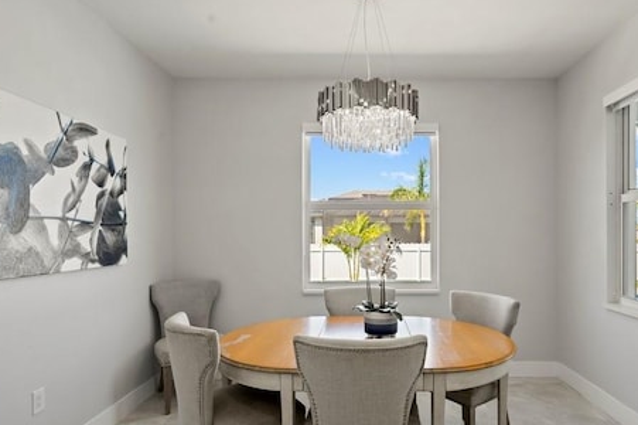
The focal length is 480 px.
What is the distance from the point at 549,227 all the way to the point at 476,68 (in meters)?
1.52

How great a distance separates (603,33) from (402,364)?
286 centimetres

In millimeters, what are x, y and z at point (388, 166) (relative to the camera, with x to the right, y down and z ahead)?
(639, -415, 4322)

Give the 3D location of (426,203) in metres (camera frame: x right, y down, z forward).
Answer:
(0.98, -0.08, 4.24)

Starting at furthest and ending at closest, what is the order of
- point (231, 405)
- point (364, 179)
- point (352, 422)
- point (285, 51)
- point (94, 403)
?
point (364, 179) > point (285, 51) > point (94, 403) > point (231, 405) > point (352, 422)

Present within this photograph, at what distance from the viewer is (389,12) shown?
117 inches

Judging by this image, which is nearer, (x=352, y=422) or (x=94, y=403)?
(x=352, y=422)

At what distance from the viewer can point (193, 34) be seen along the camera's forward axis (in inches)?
135

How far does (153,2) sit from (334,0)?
1.07m

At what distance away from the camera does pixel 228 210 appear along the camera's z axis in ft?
14.1

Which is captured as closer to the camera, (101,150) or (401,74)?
(101,150)

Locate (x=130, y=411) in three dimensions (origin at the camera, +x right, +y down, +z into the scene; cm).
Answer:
(-132, 141, 343)

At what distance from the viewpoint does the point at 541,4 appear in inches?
111

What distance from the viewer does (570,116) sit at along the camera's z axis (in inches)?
150

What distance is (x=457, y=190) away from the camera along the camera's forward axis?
13.6 feet

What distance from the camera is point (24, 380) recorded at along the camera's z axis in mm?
2416

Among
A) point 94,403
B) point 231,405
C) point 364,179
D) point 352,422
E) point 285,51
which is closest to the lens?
point 352,422

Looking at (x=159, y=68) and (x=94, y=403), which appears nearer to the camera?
(x=94, y=403)

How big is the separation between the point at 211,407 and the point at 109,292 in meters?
1.54

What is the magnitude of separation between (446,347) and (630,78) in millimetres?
2172

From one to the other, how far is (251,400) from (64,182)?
1.58 metres

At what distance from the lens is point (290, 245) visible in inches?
166

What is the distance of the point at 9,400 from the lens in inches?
91.0
